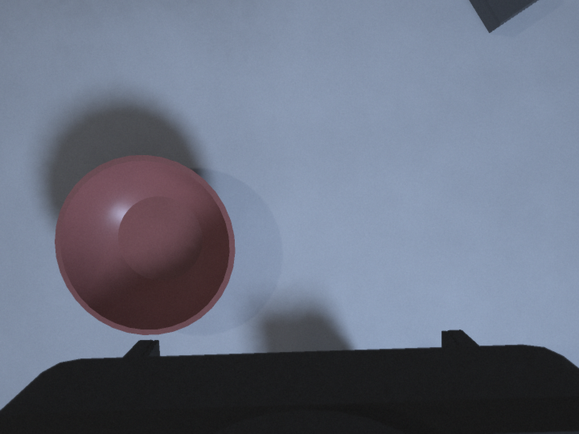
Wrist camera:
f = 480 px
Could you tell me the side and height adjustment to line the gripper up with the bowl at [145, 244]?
8.9 cm left / 0.5 cm up
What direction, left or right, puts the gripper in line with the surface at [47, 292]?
left
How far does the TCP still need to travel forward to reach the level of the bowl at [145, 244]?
13.4 cm
